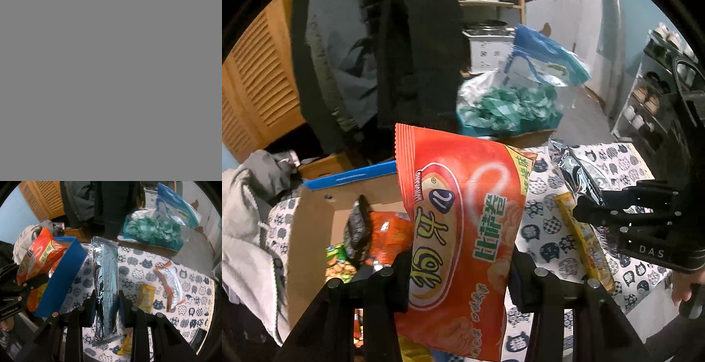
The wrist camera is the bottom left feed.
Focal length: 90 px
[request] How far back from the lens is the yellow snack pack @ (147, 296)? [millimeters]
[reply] 224mm
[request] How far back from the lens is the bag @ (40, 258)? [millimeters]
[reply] 96mm
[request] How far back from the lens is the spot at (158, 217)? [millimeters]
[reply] 374mm
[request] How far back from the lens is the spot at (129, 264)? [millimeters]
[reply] 305mm
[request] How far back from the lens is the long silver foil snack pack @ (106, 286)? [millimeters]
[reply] 99mm
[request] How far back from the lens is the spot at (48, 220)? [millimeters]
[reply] 666mm
